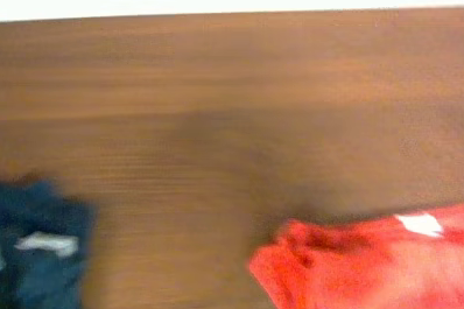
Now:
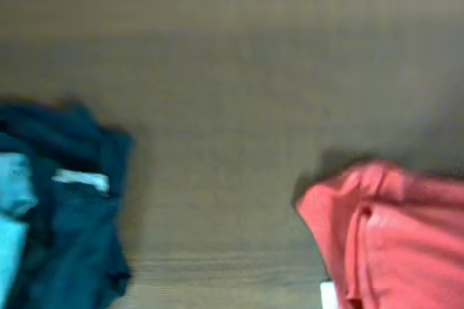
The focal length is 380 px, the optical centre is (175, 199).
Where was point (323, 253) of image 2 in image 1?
[277, 305]
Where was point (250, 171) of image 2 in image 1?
[204, 233]
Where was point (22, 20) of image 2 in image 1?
out of view
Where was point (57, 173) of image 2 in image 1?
[20, 241]
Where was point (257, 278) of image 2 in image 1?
out of view
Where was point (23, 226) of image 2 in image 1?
out of view
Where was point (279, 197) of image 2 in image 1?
[232, 255]
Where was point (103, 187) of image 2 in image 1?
[67, 251]
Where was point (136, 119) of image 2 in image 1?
[98, 191]
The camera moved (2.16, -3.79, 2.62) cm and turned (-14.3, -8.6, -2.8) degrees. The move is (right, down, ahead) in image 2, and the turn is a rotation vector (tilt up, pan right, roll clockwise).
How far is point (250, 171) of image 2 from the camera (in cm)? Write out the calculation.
Same point in image 1: (204, 233)
Lens distortion: small
With the camera's turn undone = (204, 233) rotated by (14.3, 8.6, 2.8) degrees = (264, 140)
Parallax in y = 140 - 171 = -31 px
Pixels from centre = 140 - 199 = -59 px
Depth = (focal length * move down - pixels from centre * move ahead) / parallax = (380 * (-3.79) - (-59) * 2.62) / (-31) = (-1440.2 - (-154.58)) / (-31) = -1285.62 / (-31) = 41.5 cm
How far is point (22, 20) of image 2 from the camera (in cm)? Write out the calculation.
Same point in image 1: out of view, so can't triangulate
Depth by eye ~ 44.1 cm
